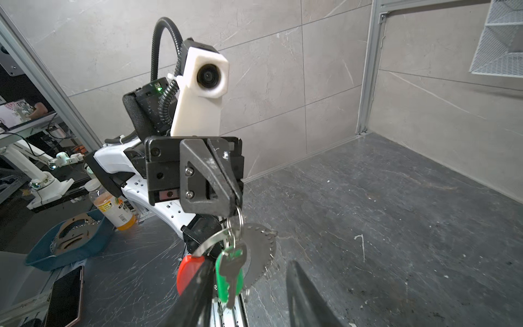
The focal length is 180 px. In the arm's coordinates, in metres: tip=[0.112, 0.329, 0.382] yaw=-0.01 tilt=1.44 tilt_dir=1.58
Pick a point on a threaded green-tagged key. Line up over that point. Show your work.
Threaded green-tagged key: pixel (226, 286)
Where the gripper would land: below the picture
Error right in the picture ≈ -0.018 m
Error up in the picture ≈ 0.002 m
Picture right, in the arm's axes = (cos(yaw), sin(yaw)) = (cos(-0.01), sin(-0.01)) = (1.000, -0.010)
Picture up, in the arm's axes = (-sin(yaw), cos(yaw)) = (0.010, 1.000)
Move = error right × picture right + error up × picture up = -0.018 × (1.000, -0.010) + 0.002 × (0.010, 1.000) = (-0.018, 0.002) m
New position = tip + move = (0.112, 0.329) + (-0.018, 0.002) = (0.094, 0.331) m
Length of the move = √((-0.018)² + 0.002²) = 0.018 m
Lined up before moving (within 0.02 m)? 0.018 < 0.02, so yes
